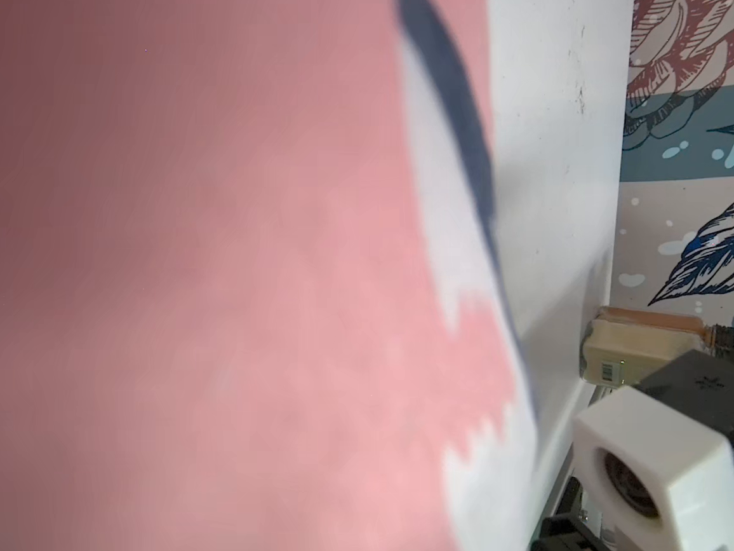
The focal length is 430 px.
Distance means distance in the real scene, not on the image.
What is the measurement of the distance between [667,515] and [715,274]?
0.51m

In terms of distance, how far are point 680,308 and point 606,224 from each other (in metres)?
0.19

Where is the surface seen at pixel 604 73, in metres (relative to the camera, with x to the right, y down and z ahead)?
(0.187, -0.148, 0.340)

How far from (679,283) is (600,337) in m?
0.21

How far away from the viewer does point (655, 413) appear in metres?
0.11

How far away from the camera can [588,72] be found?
29.8 cm

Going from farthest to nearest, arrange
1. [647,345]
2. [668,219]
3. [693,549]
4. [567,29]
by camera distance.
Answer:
[668,219]
[647,345]
[567,29]
[693,549]

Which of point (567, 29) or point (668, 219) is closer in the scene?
point (567, 29)

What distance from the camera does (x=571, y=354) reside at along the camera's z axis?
13.71 inches

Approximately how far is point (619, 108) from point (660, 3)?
146 millimetres

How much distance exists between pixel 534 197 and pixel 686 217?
1.221 ft

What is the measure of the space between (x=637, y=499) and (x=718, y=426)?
0.03 meters

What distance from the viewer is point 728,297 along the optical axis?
1.557 feet

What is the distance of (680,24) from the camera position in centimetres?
44.7

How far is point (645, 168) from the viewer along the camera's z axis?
494 millimetres

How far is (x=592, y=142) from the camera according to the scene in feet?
1.08

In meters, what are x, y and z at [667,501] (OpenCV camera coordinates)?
(0.067, 0.047, 0.092)

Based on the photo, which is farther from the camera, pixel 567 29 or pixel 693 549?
pixel 567 29

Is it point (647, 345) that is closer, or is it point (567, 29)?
point (567, 29)

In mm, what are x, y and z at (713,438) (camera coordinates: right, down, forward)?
(81, 36, 97)

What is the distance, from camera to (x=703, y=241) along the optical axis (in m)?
0.48

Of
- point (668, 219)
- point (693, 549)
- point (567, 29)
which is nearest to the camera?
point (693, 549)

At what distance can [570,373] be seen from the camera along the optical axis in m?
0.35
